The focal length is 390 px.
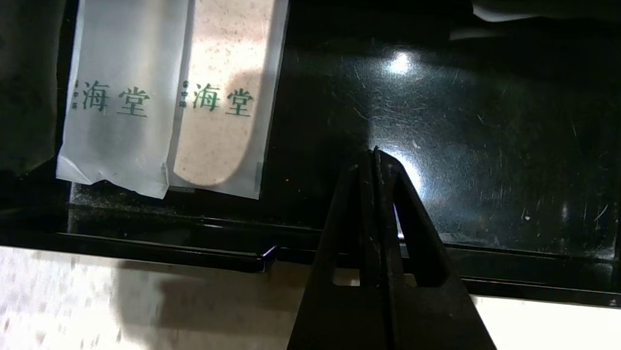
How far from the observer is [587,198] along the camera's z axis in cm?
15.7

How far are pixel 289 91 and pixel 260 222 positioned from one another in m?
0.055

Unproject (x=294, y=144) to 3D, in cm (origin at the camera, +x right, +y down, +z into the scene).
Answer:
(-0.6, -1.3, 16.3)

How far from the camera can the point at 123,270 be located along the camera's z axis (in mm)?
153

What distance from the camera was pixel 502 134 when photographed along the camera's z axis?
0.161 meters

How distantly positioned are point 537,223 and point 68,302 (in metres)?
0.190

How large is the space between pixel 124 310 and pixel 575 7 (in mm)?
223

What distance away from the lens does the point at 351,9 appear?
0.541 feet

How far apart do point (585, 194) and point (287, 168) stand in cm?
12.7

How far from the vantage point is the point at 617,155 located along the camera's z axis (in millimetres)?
156

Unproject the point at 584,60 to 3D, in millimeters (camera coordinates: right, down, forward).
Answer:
(119, -50, 160)

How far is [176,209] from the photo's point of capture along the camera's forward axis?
0.527 ft

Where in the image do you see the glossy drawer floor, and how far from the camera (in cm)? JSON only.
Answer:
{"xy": [495, 144], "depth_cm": 16.1}

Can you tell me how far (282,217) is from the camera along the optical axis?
0.523ft

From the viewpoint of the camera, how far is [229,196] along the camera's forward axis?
16.1 cm
